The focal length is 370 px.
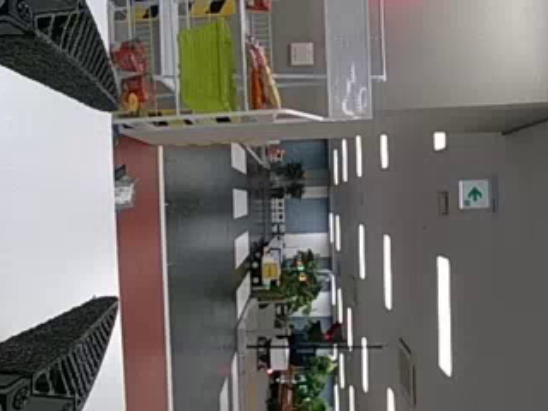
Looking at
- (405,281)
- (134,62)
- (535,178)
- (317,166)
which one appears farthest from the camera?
(317,166)

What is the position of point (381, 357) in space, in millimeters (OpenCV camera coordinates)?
(2021, 2872, 7051)

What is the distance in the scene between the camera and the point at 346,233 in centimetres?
924.8

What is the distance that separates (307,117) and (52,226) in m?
1.26

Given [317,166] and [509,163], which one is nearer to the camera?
[509,163]

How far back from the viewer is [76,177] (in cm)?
48.2

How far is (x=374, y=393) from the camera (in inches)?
298.45

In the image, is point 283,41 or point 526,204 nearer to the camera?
point 283,41

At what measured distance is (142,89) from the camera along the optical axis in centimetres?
153.7

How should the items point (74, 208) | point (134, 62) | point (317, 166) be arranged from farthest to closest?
1. point (317, 166)
2. point (134, 62)
3. point (74, 208)

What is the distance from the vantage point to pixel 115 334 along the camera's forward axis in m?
0.57

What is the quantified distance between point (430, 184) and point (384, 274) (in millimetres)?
2617

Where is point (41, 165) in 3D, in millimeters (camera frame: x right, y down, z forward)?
(-265, -46, 414)

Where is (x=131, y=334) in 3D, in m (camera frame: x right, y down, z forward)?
(-0.953, 0.862, 2.440)

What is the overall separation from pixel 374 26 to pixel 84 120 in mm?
1864

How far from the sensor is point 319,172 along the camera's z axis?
32.146ft

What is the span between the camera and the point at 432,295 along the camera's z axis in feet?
14.63

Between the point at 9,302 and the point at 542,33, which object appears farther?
the point at 542,33

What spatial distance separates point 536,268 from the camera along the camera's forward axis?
8.312 ft

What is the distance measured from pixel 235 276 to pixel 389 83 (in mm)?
5047

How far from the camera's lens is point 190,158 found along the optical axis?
13.321 ft

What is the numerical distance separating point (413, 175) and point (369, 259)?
10.430ft

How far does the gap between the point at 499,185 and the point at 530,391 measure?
4.942 feet
